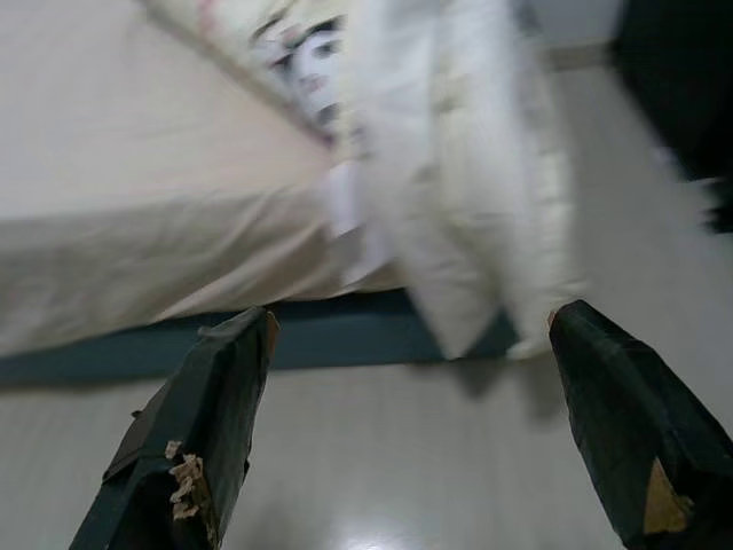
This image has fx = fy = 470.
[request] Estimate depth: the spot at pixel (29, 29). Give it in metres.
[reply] Somewhere near 0.847 metres.
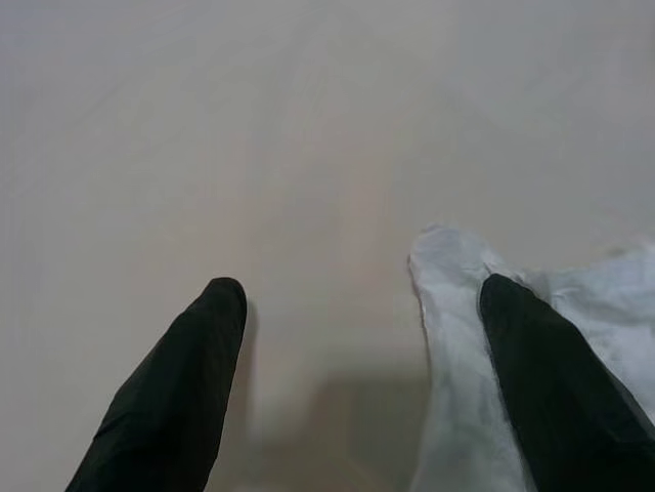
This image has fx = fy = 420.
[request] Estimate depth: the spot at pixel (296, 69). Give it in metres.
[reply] Somewhere near 0.164 metres.
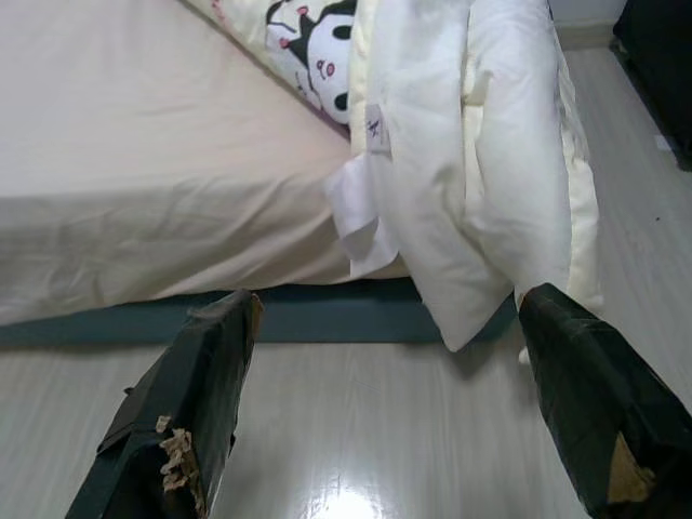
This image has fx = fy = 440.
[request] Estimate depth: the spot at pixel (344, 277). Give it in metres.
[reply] Somewhere near 0.611 metres.
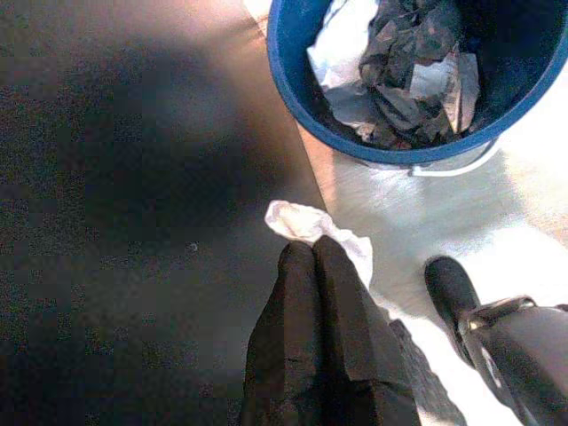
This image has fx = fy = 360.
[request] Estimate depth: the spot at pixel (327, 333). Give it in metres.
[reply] Somewhere near 0.069 metres.
